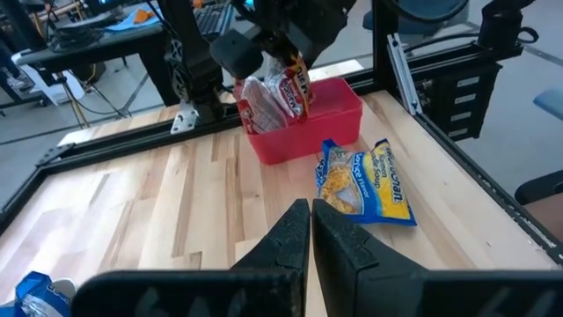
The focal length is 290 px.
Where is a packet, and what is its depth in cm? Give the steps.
Pixel: (358, 184)
Opposite edges: (317, 182), (399, 182)
Size in the image = 399 - 317 = 82 px
Real size ≈ 10.4 cm
Depth = focal length × real size / size in the image = 290 × 10.4 / 82 = 36.8 cm
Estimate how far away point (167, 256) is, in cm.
36.9
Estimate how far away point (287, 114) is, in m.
0.447
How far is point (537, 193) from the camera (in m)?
0.518
